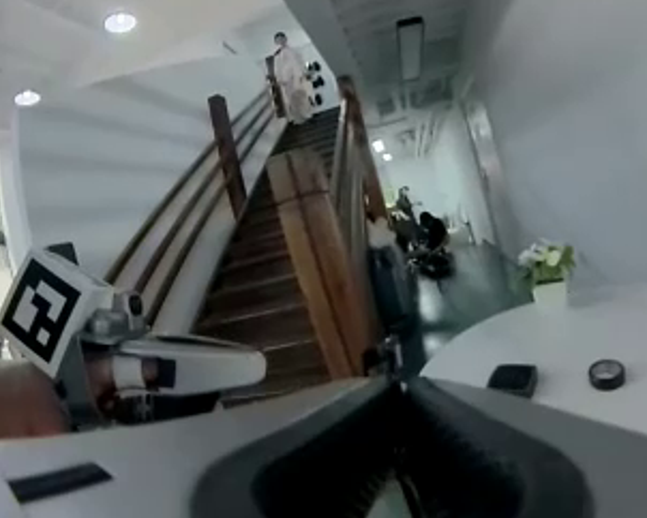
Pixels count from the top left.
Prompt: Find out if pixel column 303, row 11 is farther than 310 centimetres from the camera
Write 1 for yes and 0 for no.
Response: 0

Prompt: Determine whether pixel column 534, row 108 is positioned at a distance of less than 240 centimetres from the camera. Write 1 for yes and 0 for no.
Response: 1

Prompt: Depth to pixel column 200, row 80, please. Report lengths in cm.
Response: Roughly 332.8 centimetres from the viewpoint.

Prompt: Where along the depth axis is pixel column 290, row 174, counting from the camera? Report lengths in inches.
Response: Close to 41.0 inches.

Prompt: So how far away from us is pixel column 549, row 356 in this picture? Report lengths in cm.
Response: Somewhere near 43.1 centimetres.

